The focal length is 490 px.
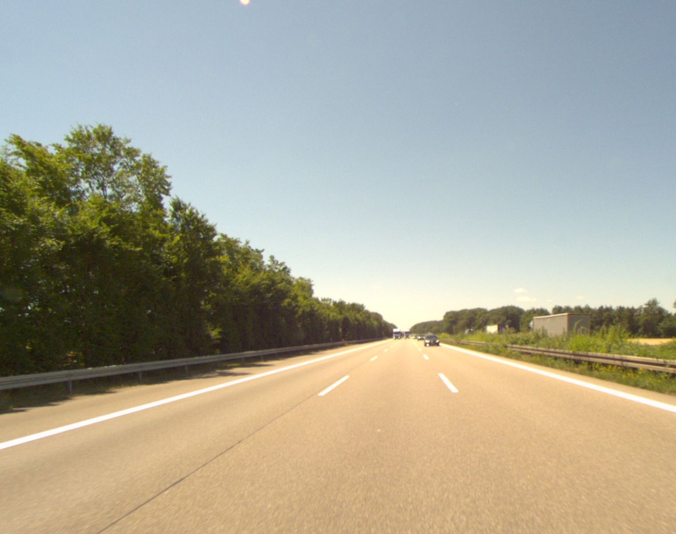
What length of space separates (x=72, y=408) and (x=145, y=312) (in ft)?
37.4

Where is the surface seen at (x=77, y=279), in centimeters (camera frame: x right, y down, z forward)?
(-931, 65, 1977)

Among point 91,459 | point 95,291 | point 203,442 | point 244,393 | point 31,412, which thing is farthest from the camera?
point 95,291

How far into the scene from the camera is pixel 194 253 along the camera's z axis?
3005 cm

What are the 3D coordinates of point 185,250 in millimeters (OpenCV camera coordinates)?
(-8552, -707, 30761)

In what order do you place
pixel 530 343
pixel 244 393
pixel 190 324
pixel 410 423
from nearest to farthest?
1. pixel 410 423
2. pixel 244 393
3. pixel 530 343
4. pixel 190 324

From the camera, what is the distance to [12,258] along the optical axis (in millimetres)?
18894

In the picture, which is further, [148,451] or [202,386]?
[202,386]

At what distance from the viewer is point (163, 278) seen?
25.5 metres

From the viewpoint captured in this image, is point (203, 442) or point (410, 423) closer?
point (203, 442)

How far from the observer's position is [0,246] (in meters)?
17.3

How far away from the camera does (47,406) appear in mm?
13832

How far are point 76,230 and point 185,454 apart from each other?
50.7 feet

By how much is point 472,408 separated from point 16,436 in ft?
28.4

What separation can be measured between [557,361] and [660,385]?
28.3 ft

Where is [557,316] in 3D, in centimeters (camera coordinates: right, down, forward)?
(2615, 579, 5522)

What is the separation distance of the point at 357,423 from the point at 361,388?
5.73 m

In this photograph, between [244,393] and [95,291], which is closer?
[244,393]

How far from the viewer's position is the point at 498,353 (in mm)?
30959

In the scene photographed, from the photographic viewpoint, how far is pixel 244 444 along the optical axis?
7.70 m

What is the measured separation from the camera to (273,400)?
12940 millimetres

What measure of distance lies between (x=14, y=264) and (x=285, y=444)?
1395 cm

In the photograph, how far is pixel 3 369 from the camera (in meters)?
16.5
